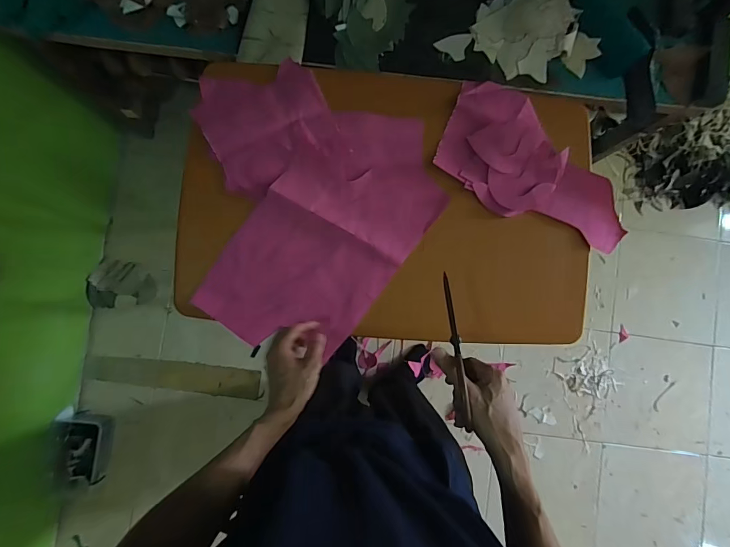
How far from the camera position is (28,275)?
1094 millimetres

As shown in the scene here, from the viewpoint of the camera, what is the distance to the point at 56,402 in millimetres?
1266

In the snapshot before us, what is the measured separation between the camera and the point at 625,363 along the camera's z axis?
1.489m

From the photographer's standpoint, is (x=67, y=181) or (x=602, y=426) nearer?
(x=67, y=181)

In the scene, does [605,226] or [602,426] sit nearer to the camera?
[605,226]

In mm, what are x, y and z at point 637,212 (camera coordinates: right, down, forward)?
(1070, -242, 1540)

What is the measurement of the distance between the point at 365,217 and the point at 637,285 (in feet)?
4.322

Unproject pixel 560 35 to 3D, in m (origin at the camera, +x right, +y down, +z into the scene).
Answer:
(0.414, -0.506, 0.832)

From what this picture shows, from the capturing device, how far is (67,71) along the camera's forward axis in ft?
3.486

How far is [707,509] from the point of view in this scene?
145.5cm

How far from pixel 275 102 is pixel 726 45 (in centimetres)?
101.5

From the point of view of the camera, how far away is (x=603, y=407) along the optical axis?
4.835 ft

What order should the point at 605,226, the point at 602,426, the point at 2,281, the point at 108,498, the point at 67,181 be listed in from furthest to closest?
1. the point at 602,426
2. the point at 108,498
3. the point at 67,181
4. the point at 2,281
5. the point at 605,226

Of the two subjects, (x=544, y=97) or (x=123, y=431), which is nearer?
(x=544, y=97)

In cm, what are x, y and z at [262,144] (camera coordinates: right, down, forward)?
(-18.2, -22.8, 69.3)

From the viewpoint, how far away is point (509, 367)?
4.744 feet

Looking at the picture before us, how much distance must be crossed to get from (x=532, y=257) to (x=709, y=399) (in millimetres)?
1404

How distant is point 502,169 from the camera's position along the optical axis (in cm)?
73.6

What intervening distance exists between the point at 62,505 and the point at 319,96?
158.4cm

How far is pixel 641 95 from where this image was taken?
3.016 feet

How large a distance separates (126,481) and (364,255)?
130.3 cm

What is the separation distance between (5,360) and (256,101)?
1026 millimetres

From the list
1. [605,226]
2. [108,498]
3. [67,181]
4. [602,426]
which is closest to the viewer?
[605,226]
